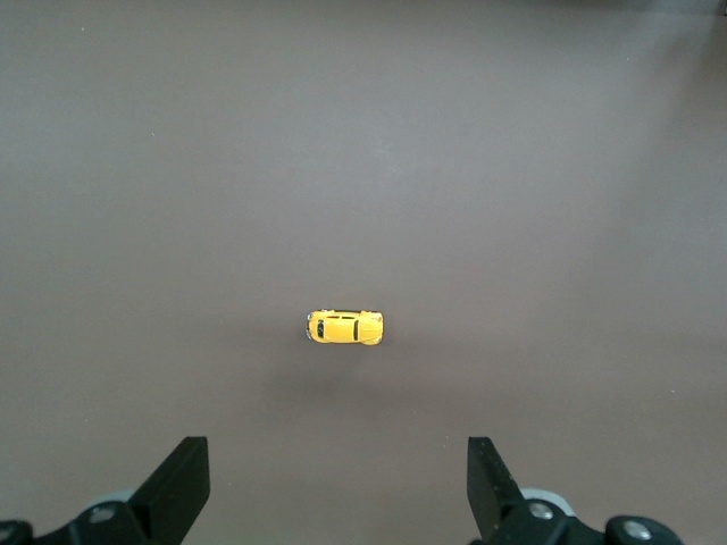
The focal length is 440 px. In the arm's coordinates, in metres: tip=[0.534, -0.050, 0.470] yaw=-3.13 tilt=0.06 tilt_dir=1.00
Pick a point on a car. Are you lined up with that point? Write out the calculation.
Car: pixel (345, 327)
Going straight down, the gripper lands at: (371, 273)
Error right in the picture: about -0.037 m
Error up in the picture: about -0.071 m
Picture right, in the arm's axes = (cos(yaw), sin(yaw)) = (cos(-3.13), sin(-3.13)) = (-1.000, -0.012)
Picture up, in the arm's axes = (-sin(yaw), cos(yaw)) = (0.012, -1.000)
Move = error right * picture right + error up * picture up = -0.037 * (-1.000, -0.012) + (-0.071) * (0.012, -1.000) = (0.036, 0.071) m
New position = tip + move = (0.534, -0.050) + (0.036, 0.071) = (0.570, 0.021) m
Distance to move = sqrt(0.036^2 + 0.071^2) = 0.080 m
Lined up (within 0.02 m)? 0.080 >= 0.02, so no
